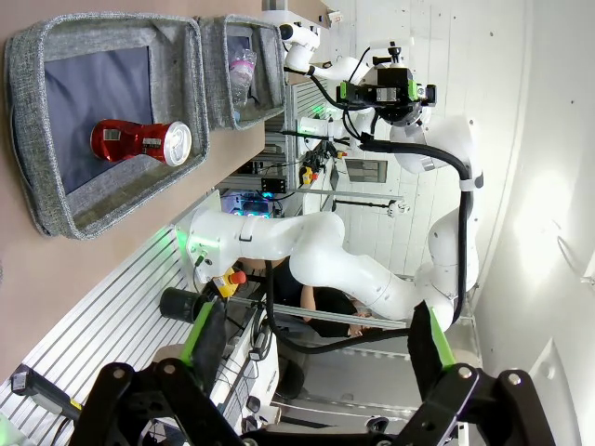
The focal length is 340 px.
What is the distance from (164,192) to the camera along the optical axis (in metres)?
0.529

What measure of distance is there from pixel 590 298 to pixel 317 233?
2.009m

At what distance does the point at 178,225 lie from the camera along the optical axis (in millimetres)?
807

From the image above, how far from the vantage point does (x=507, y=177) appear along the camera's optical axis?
307.4 cm

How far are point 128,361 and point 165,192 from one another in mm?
412

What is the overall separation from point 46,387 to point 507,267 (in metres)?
3.580

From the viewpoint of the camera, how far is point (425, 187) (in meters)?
3.393

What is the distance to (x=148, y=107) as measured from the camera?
0.444 meters

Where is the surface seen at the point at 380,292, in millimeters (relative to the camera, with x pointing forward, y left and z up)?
(783, -187, -156)

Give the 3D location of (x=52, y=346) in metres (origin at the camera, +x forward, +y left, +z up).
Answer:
(0.437, 0.427, -0.203)

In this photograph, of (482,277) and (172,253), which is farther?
(482,277)

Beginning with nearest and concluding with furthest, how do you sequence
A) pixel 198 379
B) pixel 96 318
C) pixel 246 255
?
pixel 198 379 < pixel 96 318 < pixel 246 255

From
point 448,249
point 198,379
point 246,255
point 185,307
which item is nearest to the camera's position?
point 198,379

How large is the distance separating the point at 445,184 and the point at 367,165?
3.700ft

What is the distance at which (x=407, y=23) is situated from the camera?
108.82 inches

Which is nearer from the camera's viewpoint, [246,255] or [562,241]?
[246,255]

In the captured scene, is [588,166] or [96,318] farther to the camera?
[588,166]

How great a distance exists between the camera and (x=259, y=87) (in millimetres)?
793

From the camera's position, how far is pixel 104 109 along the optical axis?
0.361 metres

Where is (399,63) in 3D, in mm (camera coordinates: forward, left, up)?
(512, -164, 278)

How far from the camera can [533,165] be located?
257.1cm

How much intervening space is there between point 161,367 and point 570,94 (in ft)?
9.808

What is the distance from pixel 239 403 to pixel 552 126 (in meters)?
2.975
